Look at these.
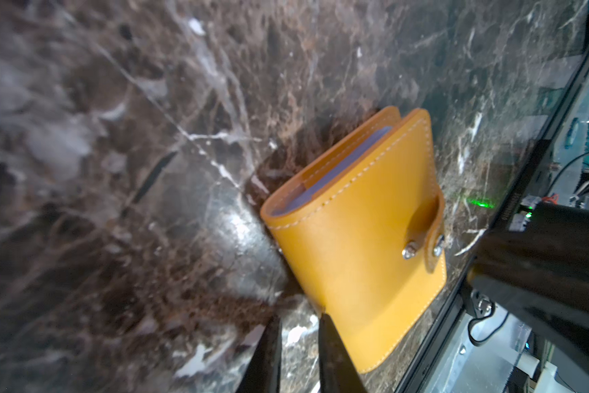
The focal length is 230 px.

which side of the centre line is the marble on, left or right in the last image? left
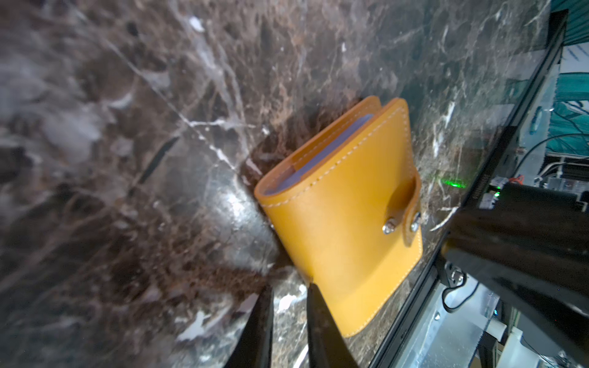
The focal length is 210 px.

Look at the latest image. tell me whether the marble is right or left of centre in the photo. left
